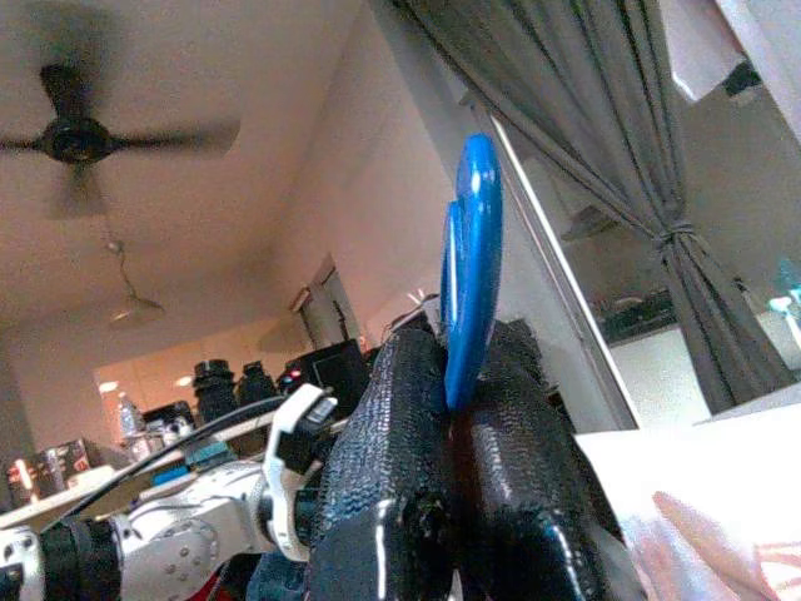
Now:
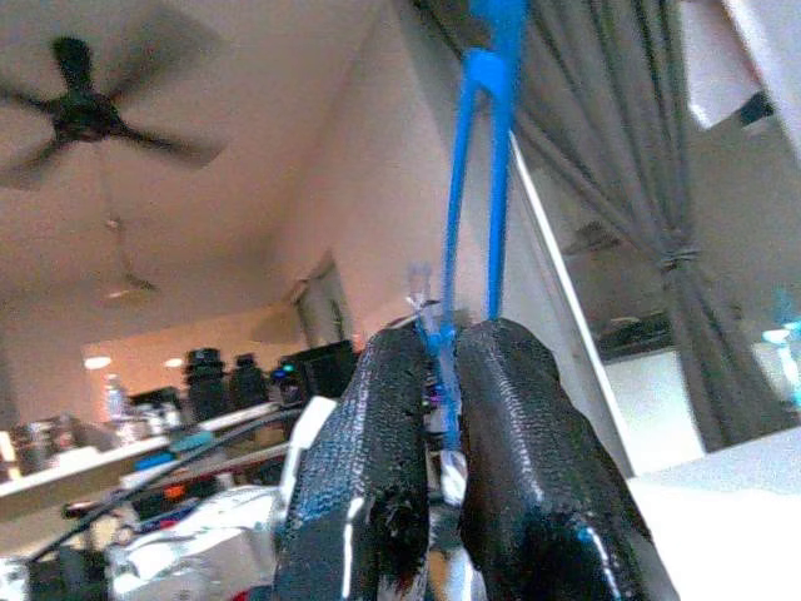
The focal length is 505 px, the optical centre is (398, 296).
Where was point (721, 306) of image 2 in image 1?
[721, 276]
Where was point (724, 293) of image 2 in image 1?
[722, 264]
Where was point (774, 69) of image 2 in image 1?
[754, 36]
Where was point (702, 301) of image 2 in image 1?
[702, 273]
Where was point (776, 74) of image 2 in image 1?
[757, 40]
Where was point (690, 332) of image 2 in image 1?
[692, 305]
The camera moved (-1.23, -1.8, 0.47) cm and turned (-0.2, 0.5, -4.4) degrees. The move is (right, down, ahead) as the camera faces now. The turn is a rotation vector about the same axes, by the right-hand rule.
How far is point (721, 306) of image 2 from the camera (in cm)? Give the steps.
Match in image 1: (721, 276)
Lens distortion: small
With the camera's turn undone = (721, 276) rotated by (0.2, -0.5, 4.4) degrees = (715, 299)
Parallax in y = 299 - 306 = -7 px, too small to triangulate
Depth by eye ≈ 129.3 cm
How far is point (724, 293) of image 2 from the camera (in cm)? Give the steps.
Match in image 1: (722, 264)
Lens distortion: small
With the camera's turn undone = (722, 264) rotated by (0.2, -0.5, 4.4) degrees = (717, 287)
Parallax in x = 717 - 724 = -7 px, too small to triangulate
Depth by eye ≈ 130.4 cm
